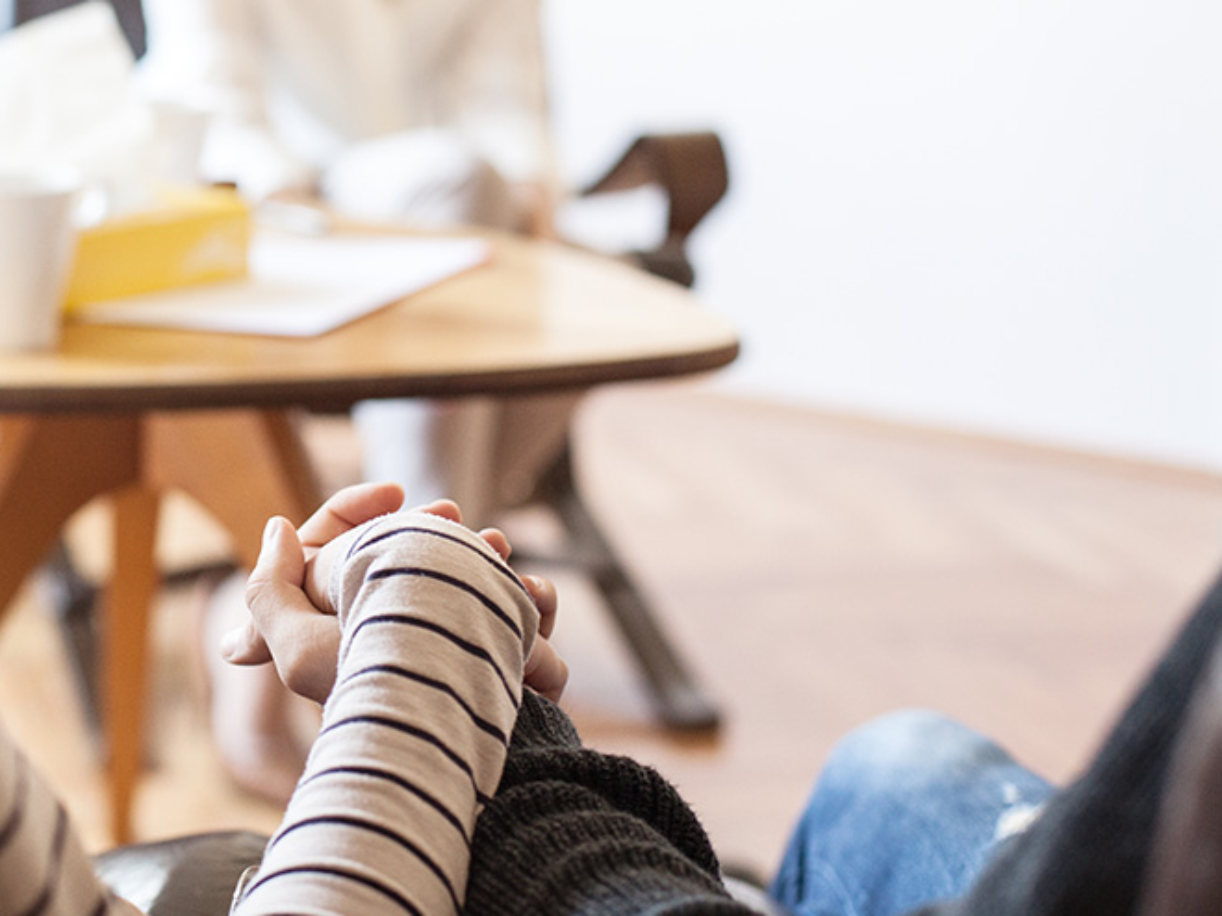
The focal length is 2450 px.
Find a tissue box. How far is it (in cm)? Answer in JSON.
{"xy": [95, 266], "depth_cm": 139.3}
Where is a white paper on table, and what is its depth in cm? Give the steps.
Position in the image: (299, 284)
Endpoints: (76, 318), (488, 251)
Size in the image = sqrt((488 - 76)^2 + (318 - 251)^2) = 417 px
Physical size ≈ 24.8 cm
Depth = focal length * physical size / size in the image = 2450 * 24.8 / 417 = 145.7 cm
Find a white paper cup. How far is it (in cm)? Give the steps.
Position in the image: (6, 256)
Endpoints: (0, 178), (12, 351)
Size in the image = sqrt((12 - 0)^2 + (351 - 178)^2) = 173 px
Physical size ≈ 9.1 cm
Depth = focal length * physical size / size in the image = 2450 * 9.1 / 173 = 128.9 cm
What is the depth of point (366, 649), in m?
0.87
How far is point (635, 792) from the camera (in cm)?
87.3
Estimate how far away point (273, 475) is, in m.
1.59
